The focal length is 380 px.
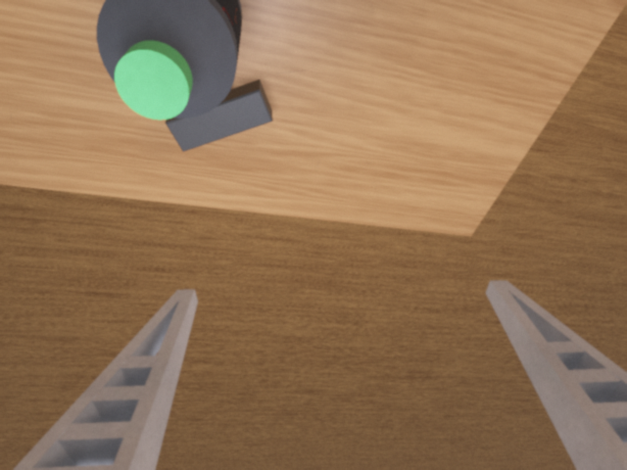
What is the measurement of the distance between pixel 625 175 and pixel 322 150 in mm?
1637

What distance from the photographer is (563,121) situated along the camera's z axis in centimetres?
126.7

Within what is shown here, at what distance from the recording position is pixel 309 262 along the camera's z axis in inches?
62.76

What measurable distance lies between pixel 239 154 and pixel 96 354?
1953 mm

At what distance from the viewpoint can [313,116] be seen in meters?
0.325

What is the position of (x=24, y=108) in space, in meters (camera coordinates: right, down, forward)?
(-0.226, -0.099, 0.295)

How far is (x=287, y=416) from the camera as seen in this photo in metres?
2.601

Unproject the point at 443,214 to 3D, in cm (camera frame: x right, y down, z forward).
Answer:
(14.4, -2.2, 41.9)

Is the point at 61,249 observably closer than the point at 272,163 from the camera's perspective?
No

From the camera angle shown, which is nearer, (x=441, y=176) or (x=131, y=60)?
(x=131, y=60)

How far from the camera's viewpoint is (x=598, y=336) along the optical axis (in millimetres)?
2305

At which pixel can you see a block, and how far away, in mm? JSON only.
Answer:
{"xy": [224, 117], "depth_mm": 294}

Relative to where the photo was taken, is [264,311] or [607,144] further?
[264,311]

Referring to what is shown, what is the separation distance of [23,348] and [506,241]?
2.260 m

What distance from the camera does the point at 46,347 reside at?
1788mm

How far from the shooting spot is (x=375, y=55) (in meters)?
0.297

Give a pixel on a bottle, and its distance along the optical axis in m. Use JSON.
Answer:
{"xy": [170, 53], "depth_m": 0.160}

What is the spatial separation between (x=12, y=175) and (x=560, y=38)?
477 mm

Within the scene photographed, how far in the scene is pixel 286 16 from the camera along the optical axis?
0.893ft
